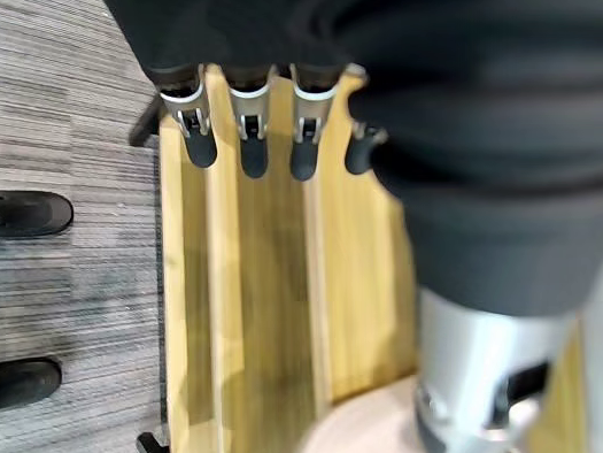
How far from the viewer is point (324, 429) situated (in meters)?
0.22

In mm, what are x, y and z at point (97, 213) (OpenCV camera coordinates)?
(-326, -21, 582)

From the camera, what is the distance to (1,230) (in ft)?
1.58

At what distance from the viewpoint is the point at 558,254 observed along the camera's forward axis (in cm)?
6.3

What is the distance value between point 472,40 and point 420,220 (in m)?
0.03

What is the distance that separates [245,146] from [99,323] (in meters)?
0.54

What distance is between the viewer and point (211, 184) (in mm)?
405

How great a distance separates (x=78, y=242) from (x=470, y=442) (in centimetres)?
61.1

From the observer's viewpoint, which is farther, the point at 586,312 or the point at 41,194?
the point at 41,194

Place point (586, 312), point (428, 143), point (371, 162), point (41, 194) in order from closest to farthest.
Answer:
point (428, 143) < point (371, 162) < point (586, 312) < point (41, 194)

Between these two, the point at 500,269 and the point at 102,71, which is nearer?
the point at 500,269

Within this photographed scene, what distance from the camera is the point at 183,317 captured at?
54.6 cm

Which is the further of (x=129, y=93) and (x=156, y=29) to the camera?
(x=129, y=93)

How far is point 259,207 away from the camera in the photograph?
1.406 ft

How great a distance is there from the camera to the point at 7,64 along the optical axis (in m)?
0.54

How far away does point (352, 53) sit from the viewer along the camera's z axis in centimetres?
6.6

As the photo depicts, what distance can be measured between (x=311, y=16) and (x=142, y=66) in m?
0.06

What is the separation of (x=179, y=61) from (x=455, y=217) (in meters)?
0.07

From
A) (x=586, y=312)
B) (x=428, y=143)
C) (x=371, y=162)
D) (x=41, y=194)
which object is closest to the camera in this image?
(x=428, y=143)

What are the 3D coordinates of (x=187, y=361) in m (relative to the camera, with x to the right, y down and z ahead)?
(-0.171, 0.204, 0.544)

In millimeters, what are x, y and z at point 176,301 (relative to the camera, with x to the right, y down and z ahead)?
(-188, 114, 545)

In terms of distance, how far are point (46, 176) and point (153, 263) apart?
204mm

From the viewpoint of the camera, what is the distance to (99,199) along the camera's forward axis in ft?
1.92
